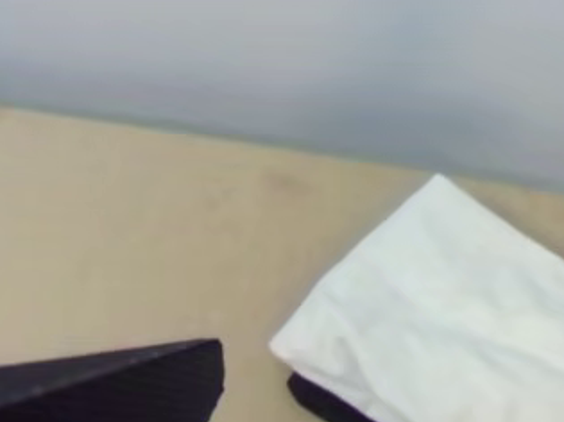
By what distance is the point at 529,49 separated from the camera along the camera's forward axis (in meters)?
0.484

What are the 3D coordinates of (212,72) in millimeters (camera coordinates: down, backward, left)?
(-126, -557, 67)

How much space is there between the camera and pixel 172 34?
1.752 feet

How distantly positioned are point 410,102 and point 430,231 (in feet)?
0.622

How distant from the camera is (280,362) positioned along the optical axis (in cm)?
39.0

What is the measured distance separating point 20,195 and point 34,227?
0.140ft

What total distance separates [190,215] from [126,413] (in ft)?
1.317

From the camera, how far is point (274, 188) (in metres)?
0.497

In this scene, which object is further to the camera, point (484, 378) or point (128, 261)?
point (128, 261)

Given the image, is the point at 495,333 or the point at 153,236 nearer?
the point at 495,333

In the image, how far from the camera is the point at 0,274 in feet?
1.406

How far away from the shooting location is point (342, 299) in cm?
35.9

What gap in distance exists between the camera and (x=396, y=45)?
506mm

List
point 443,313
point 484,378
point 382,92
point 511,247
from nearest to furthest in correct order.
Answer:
point 484,378 → point 443,313 → point 511,247 → point 382,92

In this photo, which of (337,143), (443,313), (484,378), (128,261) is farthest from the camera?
(337,143)

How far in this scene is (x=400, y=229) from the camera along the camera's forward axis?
0.397 m

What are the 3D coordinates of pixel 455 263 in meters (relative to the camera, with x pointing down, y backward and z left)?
(0.033, -0.372, -0.107)

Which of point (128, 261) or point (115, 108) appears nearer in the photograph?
point (128, 261)

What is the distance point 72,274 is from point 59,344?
0.059m

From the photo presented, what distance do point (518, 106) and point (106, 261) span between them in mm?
379

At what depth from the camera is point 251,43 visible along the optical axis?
0.529m

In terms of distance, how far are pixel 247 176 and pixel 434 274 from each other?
0.643 feet

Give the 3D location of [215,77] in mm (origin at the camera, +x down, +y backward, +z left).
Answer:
(-122, -560, 64)
